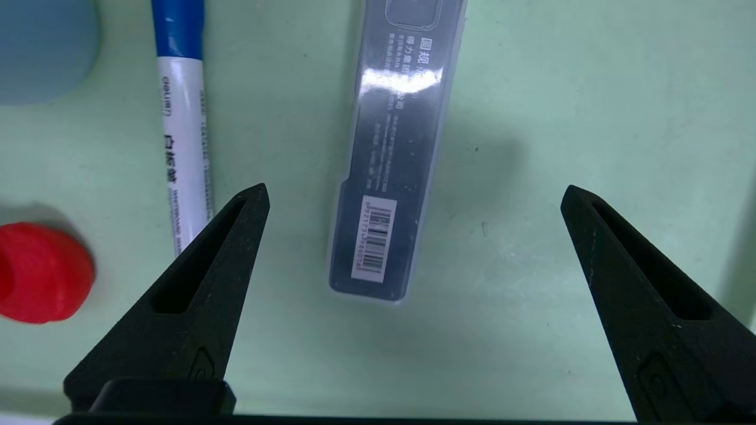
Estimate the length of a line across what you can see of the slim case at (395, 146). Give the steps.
Actual size ≈ 3.1 cm
Endpoints: (352, 140), (435, 152)
Apparent size = sqrt((435 - 352)^2 + (152 - 140)^2) = 84 px
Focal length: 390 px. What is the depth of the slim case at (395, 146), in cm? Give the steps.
Depth = focal length * actual size / apparent size = 390 * 3.1 / 84 = 14.4 cm
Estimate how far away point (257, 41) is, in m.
0.151
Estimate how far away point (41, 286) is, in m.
0.153
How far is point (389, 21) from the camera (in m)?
0.133
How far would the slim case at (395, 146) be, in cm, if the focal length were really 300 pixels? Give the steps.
Depth = focal length * actual size / apparent size = 300 * 3.1 / 84 = 11.1 cm
